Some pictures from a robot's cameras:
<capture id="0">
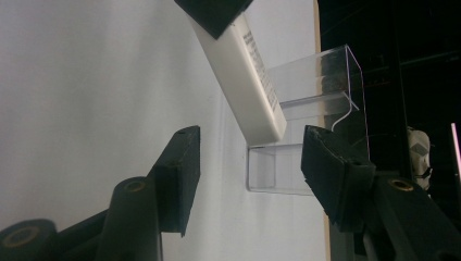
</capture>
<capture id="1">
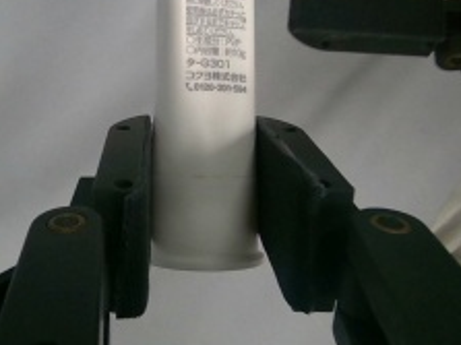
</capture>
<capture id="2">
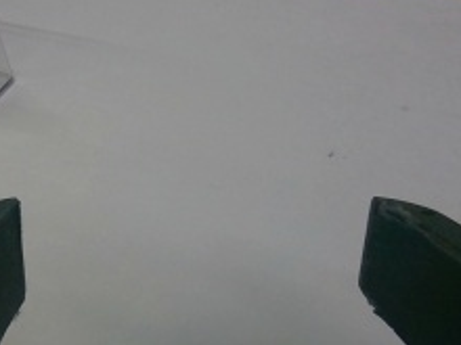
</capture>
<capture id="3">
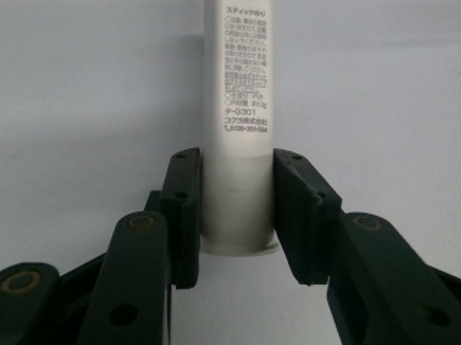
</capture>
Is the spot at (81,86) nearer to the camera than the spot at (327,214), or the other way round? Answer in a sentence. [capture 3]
In the depth comparison of the spot at (327,214) and the spot at (81,86), the closer one is the spot at (327,214).

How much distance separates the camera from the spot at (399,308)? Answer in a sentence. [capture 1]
Along the camera's viewing axis, the spot at (399,308) is 60 millimeters out.

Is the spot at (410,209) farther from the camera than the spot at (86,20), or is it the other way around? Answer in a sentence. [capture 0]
Comparing the spot at (86,20) and the spot at (410,209), the more distant object is the spot at (86,20).

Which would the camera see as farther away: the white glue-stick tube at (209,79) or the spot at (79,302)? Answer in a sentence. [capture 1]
Looking at the white glue-stick tube at (209,79) and the spot at (79,302), the one further back is the white glue-stick tube at (209,79).

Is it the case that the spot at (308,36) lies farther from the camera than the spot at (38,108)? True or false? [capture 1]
false

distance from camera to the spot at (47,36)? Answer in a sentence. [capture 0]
The distance from the camera to the spot at (47,36) is 121 millimeters.

